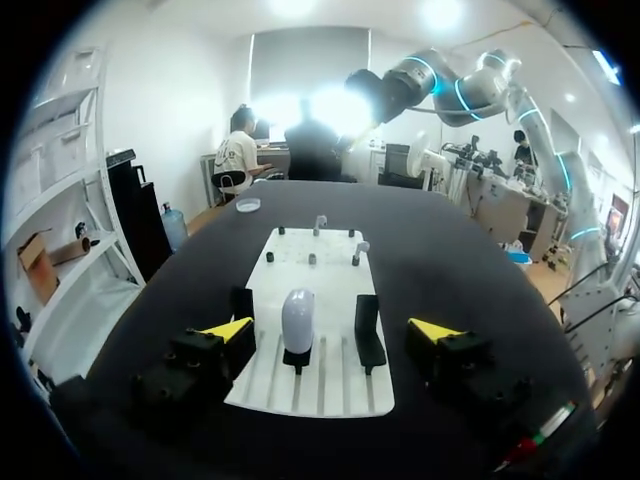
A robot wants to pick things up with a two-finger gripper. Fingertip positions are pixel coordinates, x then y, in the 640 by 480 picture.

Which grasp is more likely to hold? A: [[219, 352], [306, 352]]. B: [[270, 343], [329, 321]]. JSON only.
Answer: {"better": "B", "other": "slips"}

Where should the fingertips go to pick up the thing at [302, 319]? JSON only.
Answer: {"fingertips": [[271, 332], [326, 336]]}

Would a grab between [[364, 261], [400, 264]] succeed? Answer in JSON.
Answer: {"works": false, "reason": "finger_hits_object"}

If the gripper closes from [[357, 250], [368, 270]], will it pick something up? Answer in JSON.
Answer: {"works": true}

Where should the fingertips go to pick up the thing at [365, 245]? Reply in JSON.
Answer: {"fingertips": [[341, 259], [377, 259]]}

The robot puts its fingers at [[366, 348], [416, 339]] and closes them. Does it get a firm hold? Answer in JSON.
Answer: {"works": false, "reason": "finger_hits_object"}

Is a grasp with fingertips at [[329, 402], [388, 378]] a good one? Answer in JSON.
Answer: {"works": false, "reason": "slips"}

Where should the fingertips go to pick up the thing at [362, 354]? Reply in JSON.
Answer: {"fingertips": [[341, 341], [387, 339]]}

